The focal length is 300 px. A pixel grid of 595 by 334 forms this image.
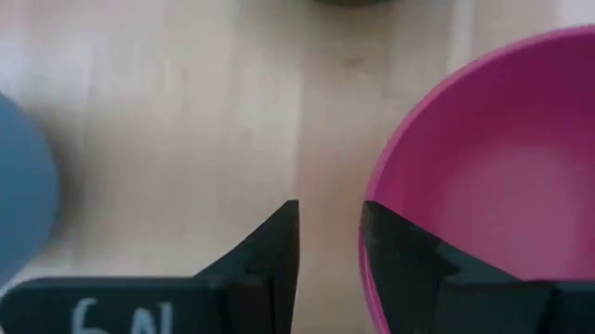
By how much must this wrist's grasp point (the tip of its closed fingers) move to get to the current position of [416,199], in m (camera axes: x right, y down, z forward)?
(0.047, -0.003, 0.033)

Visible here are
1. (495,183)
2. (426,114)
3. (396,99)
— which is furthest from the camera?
(396,99)

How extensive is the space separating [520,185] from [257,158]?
0.454 feet

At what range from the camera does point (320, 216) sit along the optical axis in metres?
0.180

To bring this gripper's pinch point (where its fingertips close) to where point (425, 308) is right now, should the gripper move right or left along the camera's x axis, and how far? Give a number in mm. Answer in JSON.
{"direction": "right", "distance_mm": 17}

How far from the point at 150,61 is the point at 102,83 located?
3.5 cm

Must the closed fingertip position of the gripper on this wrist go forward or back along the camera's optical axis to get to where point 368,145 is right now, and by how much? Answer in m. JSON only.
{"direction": "forward", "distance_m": 0.069}

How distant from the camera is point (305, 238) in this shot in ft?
0.592

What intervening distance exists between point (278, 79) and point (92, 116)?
125 millimetres

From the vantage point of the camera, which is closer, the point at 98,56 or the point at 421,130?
the point at 421,130

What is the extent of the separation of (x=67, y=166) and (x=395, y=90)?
215mm

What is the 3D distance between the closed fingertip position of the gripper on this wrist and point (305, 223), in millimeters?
73

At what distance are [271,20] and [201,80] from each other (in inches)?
2.24

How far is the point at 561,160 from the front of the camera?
137 millimetres

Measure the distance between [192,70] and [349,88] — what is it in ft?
0.323

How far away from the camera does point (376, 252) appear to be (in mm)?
91

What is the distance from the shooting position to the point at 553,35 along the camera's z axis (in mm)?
104

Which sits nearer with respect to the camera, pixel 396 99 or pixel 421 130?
pixel 421 130

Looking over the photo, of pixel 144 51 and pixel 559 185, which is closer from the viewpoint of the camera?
pixel 559 185

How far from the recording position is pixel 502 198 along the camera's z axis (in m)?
0.145

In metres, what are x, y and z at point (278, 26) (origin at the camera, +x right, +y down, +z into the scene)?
(-0.011, -0.086, 0.184)

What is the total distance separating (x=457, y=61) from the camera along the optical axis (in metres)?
0.174

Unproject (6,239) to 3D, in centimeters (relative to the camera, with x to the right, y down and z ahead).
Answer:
(-13.4, 3.4, 13.7)

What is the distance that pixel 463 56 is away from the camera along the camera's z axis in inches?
6.84

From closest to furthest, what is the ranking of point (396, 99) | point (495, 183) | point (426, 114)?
point (426, 114) < point (495, 183) < point (396, 99)

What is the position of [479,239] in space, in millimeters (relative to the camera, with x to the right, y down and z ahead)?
(90, 37, 147)

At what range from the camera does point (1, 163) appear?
13.0 cm
